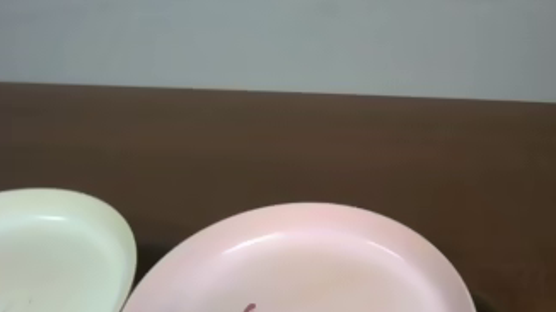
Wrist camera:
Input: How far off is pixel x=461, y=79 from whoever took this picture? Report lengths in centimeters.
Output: 54.2 centimeters, roughly.
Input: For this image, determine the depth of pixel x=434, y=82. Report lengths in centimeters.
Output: Around 55.0 centimeters.
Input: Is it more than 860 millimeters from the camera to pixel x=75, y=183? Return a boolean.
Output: False
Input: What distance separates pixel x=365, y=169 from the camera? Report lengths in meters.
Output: Roughly 0.460 meters.
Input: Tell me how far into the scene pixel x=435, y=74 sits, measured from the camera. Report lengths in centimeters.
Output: About 54.5 centimeters from the camera.
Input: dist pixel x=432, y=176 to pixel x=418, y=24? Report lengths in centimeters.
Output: About 16.7 centimeters.
